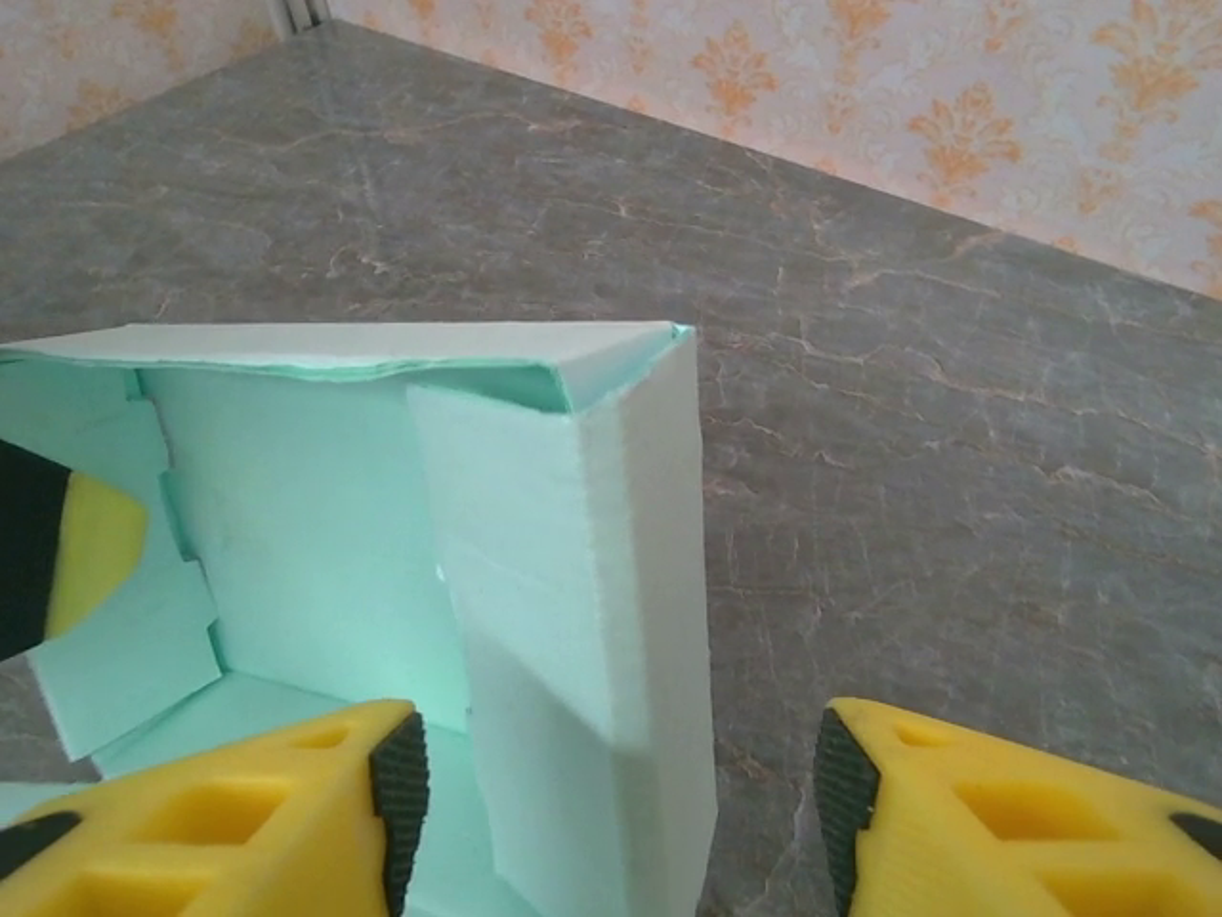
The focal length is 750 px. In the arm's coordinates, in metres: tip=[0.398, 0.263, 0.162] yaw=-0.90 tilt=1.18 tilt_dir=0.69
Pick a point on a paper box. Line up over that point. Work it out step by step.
Paper box: at (443, 516)
Going straight down, the gripper lands at: (625, 773)
Error right in the image ≈ -0.026 m
Error up in the image ≈ 0.030 m
Image right, in the arm's axes = (cos(yaw), sin(yaw)) = (cos(-0.90), sin(-0.90)) = (0.622, -0.783)
Image up, in the arm's axes = (-sin(yaw), cos(yaw)) = (0.783, 0.622)
Move = error right × image right + error up × image up = -0.026 × (0.622, -0.783) + 0.030 × (0.783, 0.622) = (0.007, 0.039) m
Target = tip + move = (0.398, 0.263) + (0.007, 0.039) = (0.405, 0.302) m
Length of the move = √(0.007² + 0.039²) = 0.040 m
Lined up already (within 0.02 m)? 0.040 ≥ 0.02, so no
